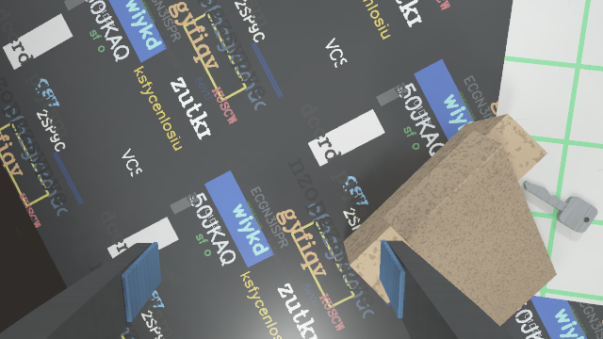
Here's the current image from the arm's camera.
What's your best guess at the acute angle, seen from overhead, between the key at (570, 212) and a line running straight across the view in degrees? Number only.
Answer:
32
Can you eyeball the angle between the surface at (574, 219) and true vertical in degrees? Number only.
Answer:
90
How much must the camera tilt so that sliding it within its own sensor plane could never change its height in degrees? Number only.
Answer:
4
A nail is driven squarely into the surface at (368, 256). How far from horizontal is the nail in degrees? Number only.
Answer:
89
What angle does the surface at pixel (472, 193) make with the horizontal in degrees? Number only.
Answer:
38
